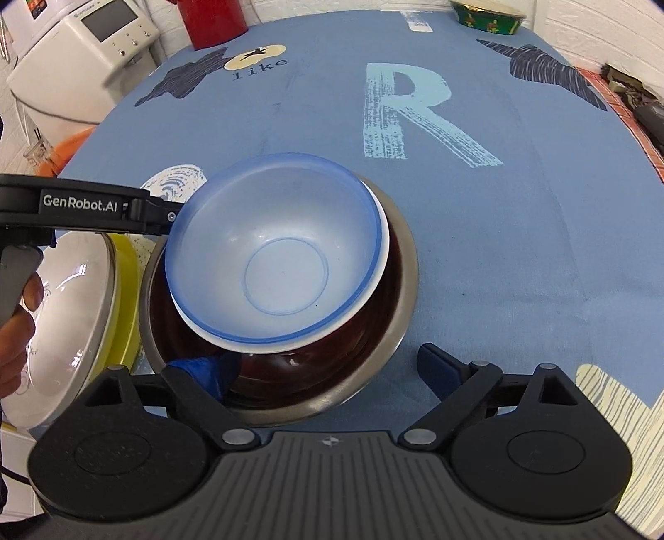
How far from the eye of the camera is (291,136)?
263 millimetres

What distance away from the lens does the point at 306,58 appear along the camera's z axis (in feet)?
1.199

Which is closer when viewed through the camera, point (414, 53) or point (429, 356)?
point (429, 356)

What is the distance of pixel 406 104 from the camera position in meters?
0.268

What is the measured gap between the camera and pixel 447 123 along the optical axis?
0.246 m

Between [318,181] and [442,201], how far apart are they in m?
0.107

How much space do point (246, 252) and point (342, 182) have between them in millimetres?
54

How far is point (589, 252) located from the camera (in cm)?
16.5

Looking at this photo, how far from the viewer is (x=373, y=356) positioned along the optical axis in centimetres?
10.6

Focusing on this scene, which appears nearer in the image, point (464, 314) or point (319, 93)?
point (464, 314)

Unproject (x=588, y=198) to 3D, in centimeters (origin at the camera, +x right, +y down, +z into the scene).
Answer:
(21.3, -6.0, 18.6)

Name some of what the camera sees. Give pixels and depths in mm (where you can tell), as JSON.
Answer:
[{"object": "metal bowl", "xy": [405, 286], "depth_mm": 114}, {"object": "tablecloth", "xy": [518, 208], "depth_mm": 191}, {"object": "plastic bowl", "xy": [274, 254], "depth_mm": 141}, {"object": "tin", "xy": [487, 16]}, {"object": "jug", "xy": [211, 19], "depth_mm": 465}]

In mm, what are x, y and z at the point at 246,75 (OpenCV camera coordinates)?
(-121, -278, 366)

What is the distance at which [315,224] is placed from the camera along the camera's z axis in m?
0.138

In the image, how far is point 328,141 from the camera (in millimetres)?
251

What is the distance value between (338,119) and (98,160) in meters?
0.352

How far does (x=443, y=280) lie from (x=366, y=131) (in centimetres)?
15.4

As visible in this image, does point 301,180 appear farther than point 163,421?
Yes
